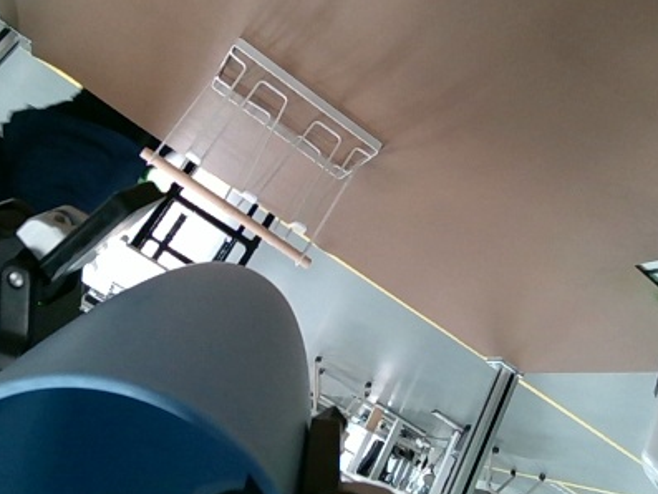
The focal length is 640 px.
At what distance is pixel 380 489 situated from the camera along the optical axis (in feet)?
0.440

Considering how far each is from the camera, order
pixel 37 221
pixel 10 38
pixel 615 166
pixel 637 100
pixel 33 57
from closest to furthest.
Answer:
pixel 37 221, pixel 637 100, pixel 615 166, pixel 10 38, pixel 33 57

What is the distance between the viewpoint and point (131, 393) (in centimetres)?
11.5

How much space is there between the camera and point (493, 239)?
93.3 centimetres

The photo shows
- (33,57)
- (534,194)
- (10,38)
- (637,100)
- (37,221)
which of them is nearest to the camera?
(37,221)

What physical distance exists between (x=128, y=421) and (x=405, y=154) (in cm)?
70.3

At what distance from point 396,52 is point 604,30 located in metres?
0.226

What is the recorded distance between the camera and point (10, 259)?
1.028ft

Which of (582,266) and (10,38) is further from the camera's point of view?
(10,38)

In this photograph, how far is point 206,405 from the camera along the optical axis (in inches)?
4.73

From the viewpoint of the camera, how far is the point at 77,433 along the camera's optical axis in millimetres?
179

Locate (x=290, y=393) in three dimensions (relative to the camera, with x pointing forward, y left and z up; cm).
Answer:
(15.3, 0.9, -3.5)

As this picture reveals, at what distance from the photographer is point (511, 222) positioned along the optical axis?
0.869 metres

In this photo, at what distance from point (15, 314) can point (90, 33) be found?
820mm

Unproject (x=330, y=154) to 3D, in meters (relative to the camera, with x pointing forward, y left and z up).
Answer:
(0.952, -0.003, 0.137)

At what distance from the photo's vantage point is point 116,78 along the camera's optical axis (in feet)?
3.606

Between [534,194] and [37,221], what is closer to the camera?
[37,221]

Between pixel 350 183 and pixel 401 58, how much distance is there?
334mm

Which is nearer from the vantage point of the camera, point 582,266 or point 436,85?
point 436,85

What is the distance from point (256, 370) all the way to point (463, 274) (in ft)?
3.193

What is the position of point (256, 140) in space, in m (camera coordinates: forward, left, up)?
(1.027, 0.116, 0.172)

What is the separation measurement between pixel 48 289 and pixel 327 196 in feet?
2.456

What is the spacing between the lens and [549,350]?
1191mm
